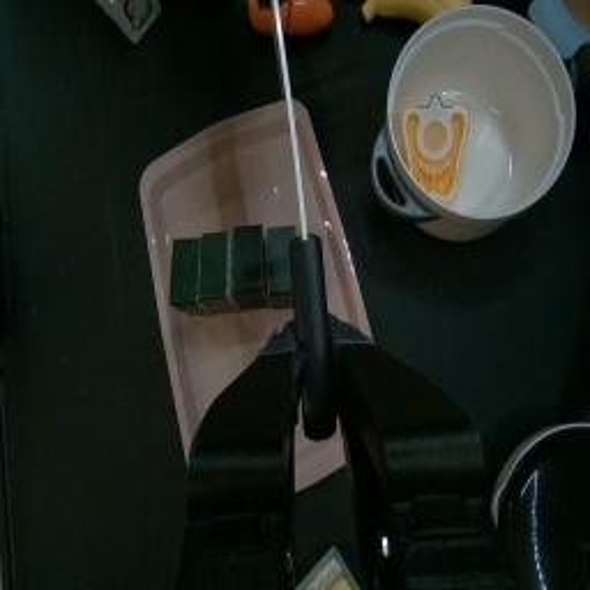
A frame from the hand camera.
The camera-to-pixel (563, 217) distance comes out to 281 mm.
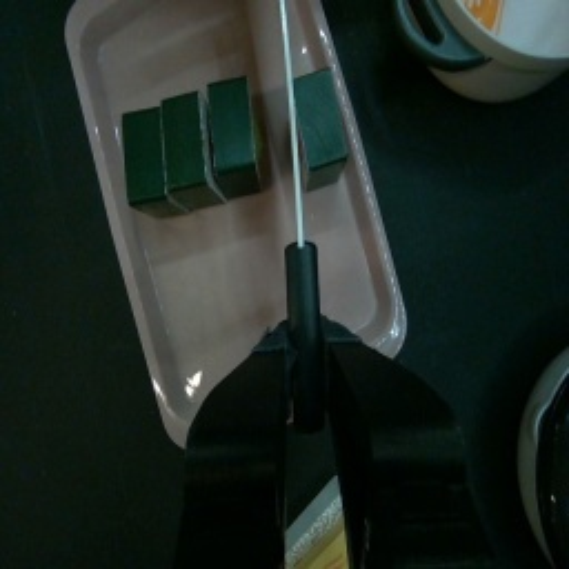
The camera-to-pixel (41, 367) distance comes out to 225 mm.
